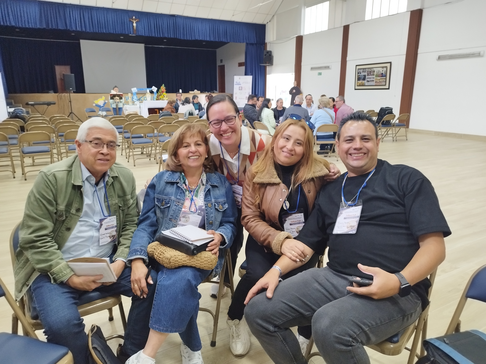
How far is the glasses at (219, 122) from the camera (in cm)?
162.3
